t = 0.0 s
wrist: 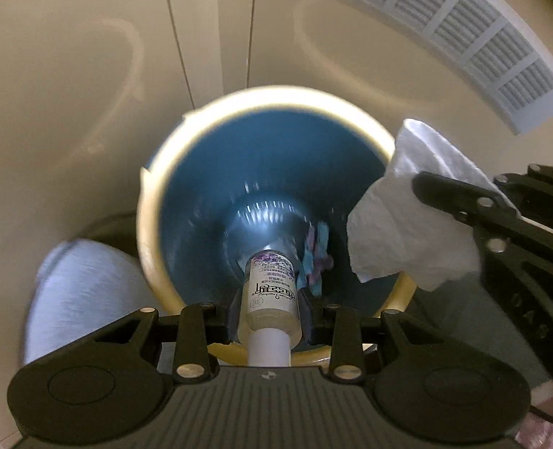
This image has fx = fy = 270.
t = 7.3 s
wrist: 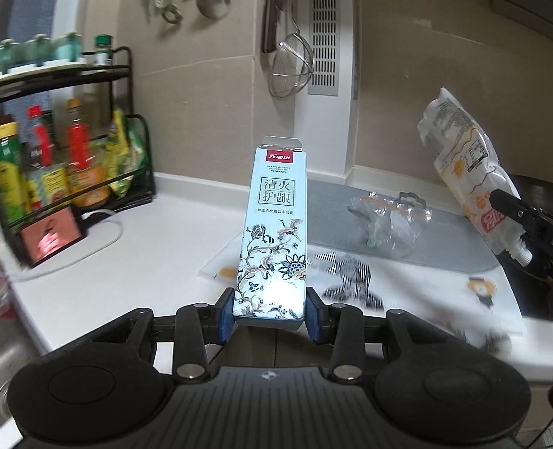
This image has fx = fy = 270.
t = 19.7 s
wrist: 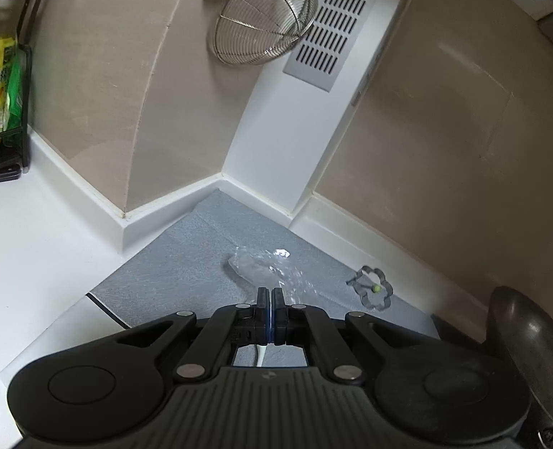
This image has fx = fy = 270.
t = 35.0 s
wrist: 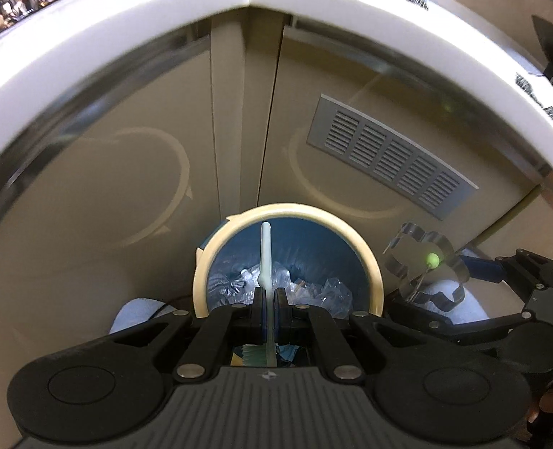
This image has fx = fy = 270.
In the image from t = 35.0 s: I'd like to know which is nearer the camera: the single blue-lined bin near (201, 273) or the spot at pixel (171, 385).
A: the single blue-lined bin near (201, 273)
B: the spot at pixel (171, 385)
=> B
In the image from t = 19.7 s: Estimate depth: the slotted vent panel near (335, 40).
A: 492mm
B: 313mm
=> B
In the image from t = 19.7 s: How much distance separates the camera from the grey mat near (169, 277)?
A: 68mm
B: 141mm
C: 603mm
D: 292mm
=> D
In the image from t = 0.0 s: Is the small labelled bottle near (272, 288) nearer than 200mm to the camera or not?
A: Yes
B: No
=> A
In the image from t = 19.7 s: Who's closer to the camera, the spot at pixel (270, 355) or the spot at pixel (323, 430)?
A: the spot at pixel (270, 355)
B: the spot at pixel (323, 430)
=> B
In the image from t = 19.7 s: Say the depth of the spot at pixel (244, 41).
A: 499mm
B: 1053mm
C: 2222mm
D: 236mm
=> D
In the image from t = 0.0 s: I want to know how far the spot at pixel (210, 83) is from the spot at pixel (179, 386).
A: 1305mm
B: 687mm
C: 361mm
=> C
